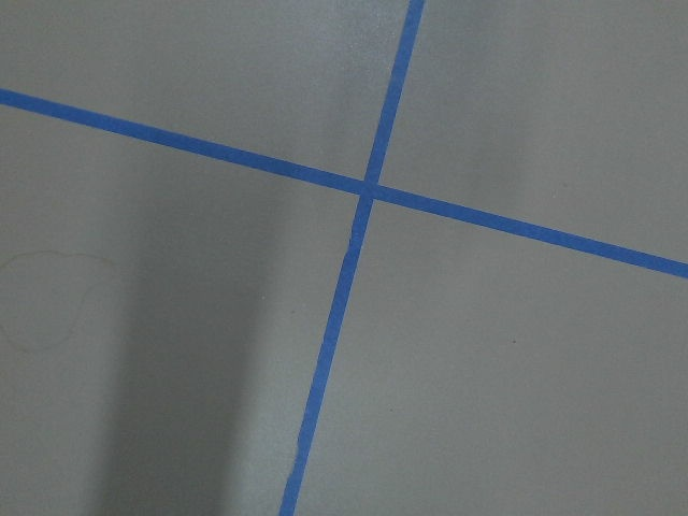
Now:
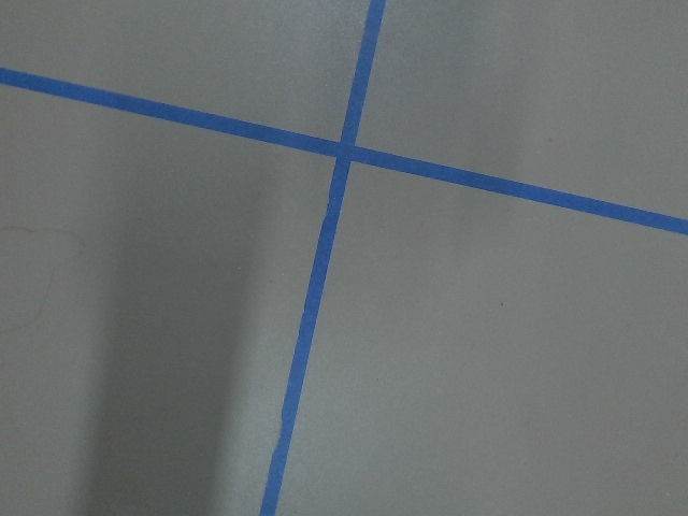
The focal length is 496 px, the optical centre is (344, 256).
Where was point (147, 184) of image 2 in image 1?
[178, 215]
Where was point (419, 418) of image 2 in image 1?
[430, 449]
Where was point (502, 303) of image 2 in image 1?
[514, 340]
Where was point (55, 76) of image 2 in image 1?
[95, 109]
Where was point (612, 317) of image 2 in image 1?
[619, 357]
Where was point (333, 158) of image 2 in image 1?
[357, 195]
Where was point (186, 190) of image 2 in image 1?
[215, 222]
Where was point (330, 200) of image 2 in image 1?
[352, 236]
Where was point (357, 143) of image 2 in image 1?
[380, 182]
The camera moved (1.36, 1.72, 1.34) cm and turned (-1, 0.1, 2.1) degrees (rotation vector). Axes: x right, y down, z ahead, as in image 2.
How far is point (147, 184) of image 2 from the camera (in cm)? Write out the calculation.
In image 1: (178, 215)
Lens distortion: small
With the camera's turn undone = (178, 215) rotated by (1, -0.1, -2.1) degrees = (175, 212)
Parallax in x = 175 - 147 = 28 px
Pixels from centre = 175 - 344 = -169 px
Depth = (focal length * move right - pixels from centre * move ahead) / parallax = (496 * 1.36 - (-169) * 1.34) / 28 = (674.56 - (-226.46)) / 28 = 901.02 / 28 = 32.2 cm
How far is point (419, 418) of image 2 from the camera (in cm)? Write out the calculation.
In image 1: (430, 449)
Lens distortion: small
With the camera's turn undone = (430, 449) rotated by (1, -0.1, -2.1) degrees = (435, 436)
Parallax in y = 436 - 418 = 18 px
Pixels from centre = 436 - 256 = 180 px
Depth = (focal length * move down - pixels from centre * move ahead) / parallax = (496 * 1.72 - 180 * 1.34) / 18 = (853.12 - 241.2) / 18 = 611.92 / 18 = 34.0 cm
